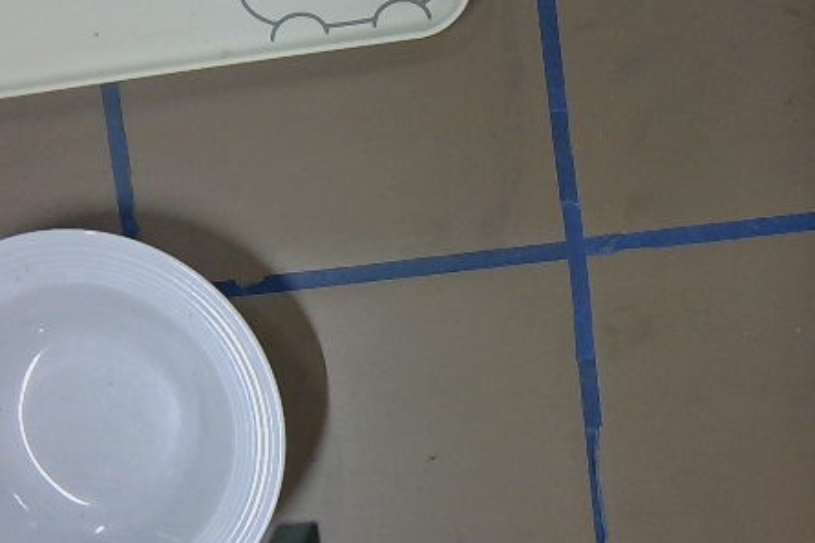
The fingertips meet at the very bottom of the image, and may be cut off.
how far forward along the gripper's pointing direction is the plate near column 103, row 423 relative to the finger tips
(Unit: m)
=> 0.314 m
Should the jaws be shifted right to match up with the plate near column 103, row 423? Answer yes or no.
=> No
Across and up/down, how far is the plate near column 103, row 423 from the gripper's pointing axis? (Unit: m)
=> 0.245 m left / 0.087 m down
